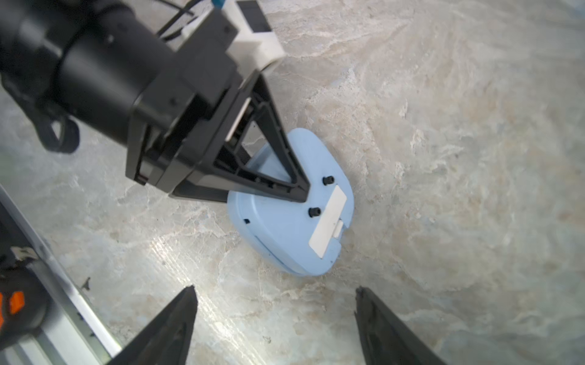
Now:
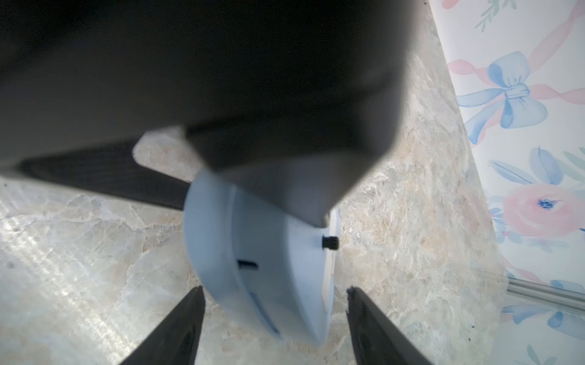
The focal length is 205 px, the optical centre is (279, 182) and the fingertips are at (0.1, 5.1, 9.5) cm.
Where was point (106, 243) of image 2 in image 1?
[204, 247]
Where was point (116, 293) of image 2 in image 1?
[214, 280]
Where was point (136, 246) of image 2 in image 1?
[221, 248]
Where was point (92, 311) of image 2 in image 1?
[203, 291]
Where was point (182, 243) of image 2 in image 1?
[248, 242]
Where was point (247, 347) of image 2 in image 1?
[318, 333]
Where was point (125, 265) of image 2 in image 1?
[217, 261]
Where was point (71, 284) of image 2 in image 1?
[190, 274]
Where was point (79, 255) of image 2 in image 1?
[192, 256]
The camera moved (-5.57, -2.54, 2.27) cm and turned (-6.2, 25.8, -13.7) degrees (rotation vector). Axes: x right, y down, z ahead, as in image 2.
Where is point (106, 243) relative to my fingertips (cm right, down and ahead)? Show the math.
Match in image 1: (204, 247)
Lens distortion: small
Corrected for the turn = (204, 247) rotated by (6.2, -25.8, 13.7) degrees = (55, 203)
Parallax in x = 55 − 106 = -51 px
Pixels from centre = 55 − 279 = -224 px
Depth = (focal length × move right − pixels from centre × move ahead) / parallax = (205 × (-5.57) − (-224) × 2.27) / (-51) = (-1141.85 − (-508.48)) / (-51) = -633.37 / (-51) = 12.4 cm
Right of the camera ≈ -10.5 cm
Down from the camera ≈ 3.4 cm
From the fingertips = (right, down, depth) − fingertips = (-10.5, 3.4, 12.4) − (0.1, 5.1, 9.5) = (-10.6, -1.7, 2.9) cm
Would the fingertips close on that exact spot? no
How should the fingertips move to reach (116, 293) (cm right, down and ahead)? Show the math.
Match in image 1: (214, 280)
Lens distortion: small
Corrected for the turn = (214, 280) rotated by (6.2, -25.8, 13.7) degrees = (65, 245)
Parallax in x = 65 − 116 = -51 px
Pixels from centre = 65 − 279 = -214 px
Depth = (focal length × move right − pixels from centre × move ahead) / parallax = (205 × (-5.57) − (-214) × 2.27) / (-51) = (-1141.85 − (-485.78)) / (-51) = -656.07 / (-51) = 12.9 cm
Right of the camera ≈ -10.3 cm
Down from the camera ≈ 6.5 cm
From the fingertips = (right, down, depth) − fingertips = (-10.3, 6.5, 12.9) − (0.1, 5.1, 9.5) = (-10.4, 1.4, 3.4) cm
Would the fingertips close on that exact spot? no
